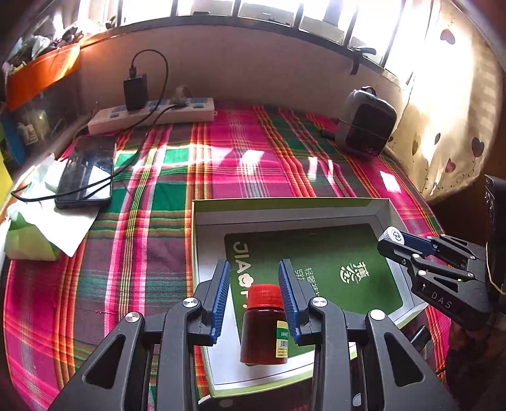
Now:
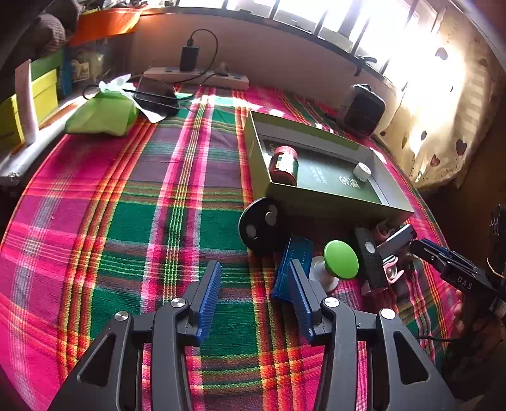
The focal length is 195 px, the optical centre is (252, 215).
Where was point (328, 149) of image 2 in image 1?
[326, 217]
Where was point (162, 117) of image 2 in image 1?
[91, 222]
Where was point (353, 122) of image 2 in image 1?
[357, 141]
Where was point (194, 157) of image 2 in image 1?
[130, 302]
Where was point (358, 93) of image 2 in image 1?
[361, 103]
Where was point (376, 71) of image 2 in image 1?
[376, 65]
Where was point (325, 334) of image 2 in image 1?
on the gripper
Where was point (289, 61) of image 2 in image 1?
[267, 66]
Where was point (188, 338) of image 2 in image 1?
on the gripper
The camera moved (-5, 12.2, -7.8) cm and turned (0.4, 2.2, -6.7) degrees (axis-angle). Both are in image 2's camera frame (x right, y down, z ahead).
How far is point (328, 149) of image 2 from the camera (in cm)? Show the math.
Same point in image 1: (326, 217)
Lens distortion: too large to triangulate
Depth ~ 29.1 cm
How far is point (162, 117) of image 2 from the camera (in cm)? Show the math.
Same point in image 1: (91, 222)
Lens distortion: too large to triangulate
Depth ~ 22.6 cm
